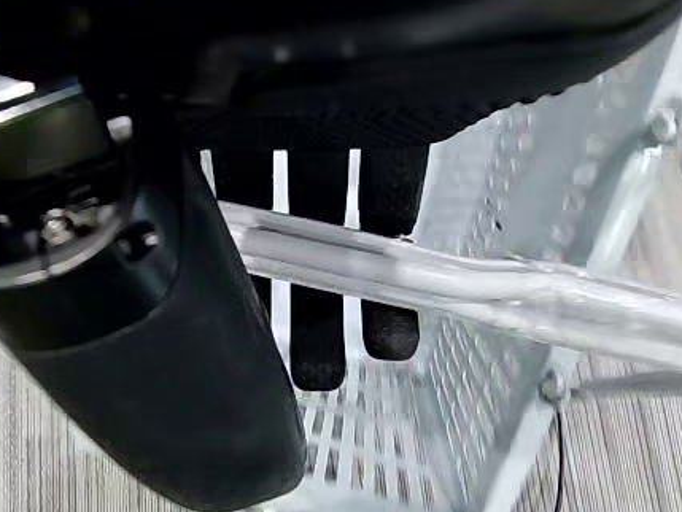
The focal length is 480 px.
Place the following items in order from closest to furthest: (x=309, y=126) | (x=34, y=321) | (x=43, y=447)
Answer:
(x=34, y=321) < (x=309, y=126) < (x=43, y=447)

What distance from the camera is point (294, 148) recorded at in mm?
83

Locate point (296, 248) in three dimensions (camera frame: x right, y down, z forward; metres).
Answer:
(-0.010, -0.002, 0.108)

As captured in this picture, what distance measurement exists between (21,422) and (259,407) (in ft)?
2.254

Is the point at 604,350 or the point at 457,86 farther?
the point at 604,350

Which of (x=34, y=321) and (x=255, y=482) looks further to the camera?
(x=255, y=482)

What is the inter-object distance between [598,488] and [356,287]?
2.054ft

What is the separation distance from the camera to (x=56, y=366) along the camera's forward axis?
0.053 metres

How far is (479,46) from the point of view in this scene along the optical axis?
0.192ft

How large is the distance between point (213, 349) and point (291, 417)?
0.029 m

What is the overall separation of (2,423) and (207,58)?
732 millimetres

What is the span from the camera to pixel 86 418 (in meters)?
0.061

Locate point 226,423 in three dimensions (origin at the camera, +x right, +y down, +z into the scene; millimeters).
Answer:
(-18, 26, 70)

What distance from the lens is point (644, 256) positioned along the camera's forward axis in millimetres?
700

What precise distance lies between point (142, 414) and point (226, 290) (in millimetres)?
21

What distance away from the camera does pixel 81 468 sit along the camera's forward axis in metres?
0.571

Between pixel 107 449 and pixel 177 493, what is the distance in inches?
0.70

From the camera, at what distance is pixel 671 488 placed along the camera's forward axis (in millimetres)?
593

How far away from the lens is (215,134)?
7.0 cm

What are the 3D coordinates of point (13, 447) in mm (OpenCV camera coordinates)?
(-437, 255, 574)

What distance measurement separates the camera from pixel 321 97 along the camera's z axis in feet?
0.205

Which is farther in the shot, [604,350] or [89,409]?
[604,350]

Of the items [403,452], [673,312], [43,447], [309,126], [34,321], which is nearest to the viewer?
[34,321]
